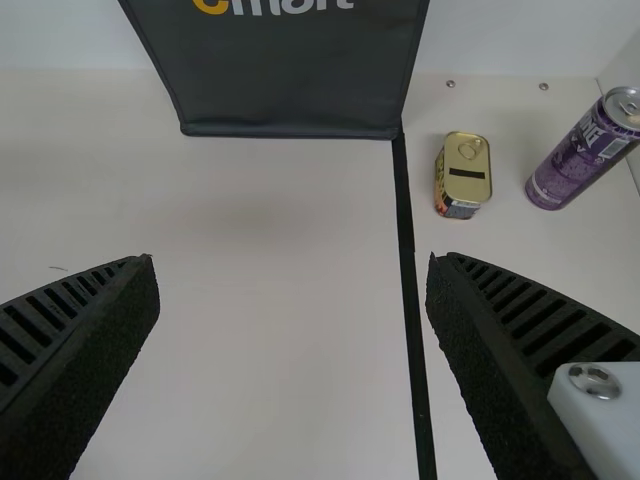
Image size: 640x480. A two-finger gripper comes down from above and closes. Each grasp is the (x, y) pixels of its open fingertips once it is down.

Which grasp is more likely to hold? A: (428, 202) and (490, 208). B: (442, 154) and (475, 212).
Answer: A

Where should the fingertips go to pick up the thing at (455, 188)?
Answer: [[428, 162], [489, 203]]

